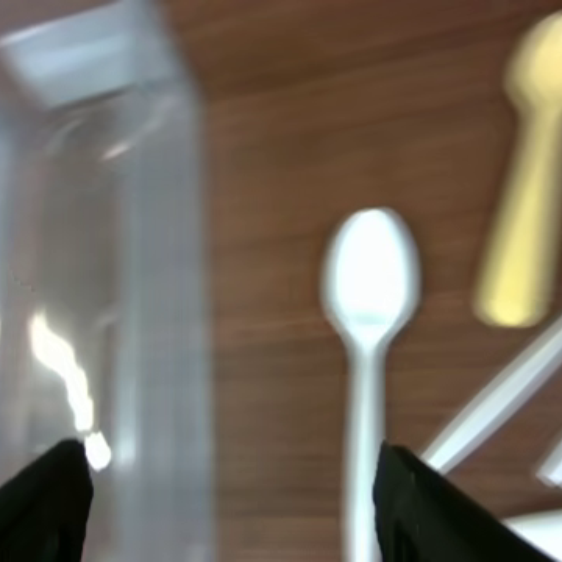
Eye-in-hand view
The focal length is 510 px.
**Question:** To shift a zoomed-in viewing window from the yellow spoon at (x=559, y=67) over to the white spoon at (x=372, y=263), would the window move left or right?
**Answer:** left

**Question:** If the white spoon at (x=372, y=263) were slid straight toward the yellow spoon at (x=559, y=67), would it move left or right across the image?
**Answer:** right

